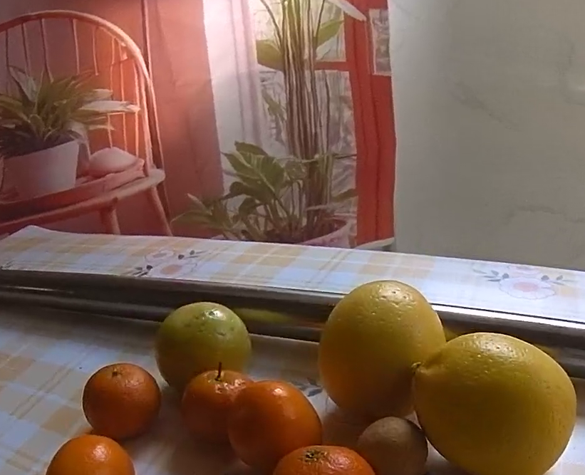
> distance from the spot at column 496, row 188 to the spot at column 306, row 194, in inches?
20.4
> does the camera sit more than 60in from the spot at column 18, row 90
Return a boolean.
False
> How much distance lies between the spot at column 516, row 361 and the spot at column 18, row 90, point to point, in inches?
36.8
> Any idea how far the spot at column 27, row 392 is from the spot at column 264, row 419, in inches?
6.9
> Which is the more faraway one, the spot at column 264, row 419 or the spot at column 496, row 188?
spot at column 496, row 188
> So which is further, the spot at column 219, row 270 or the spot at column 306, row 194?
spot at column 306, row 194
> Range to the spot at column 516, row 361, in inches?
6.8
